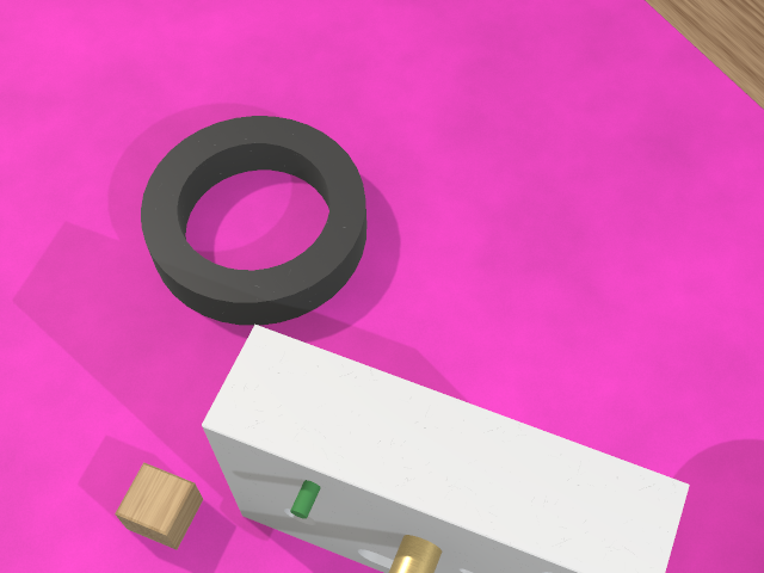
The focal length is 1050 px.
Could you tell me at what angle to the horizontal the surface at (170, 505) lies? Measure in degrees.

0

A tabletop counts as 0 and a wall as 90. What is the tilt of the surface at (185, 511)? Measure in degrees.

89

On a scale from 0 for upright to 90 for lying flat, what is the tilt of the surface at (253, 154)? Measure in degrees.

0

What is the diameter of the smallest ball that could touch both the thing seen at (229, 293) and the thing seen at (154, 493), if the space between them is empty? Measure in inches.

3.3

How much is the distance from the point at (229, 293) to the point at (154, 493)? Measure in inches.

4.0

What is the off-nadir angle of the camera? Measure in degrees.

29

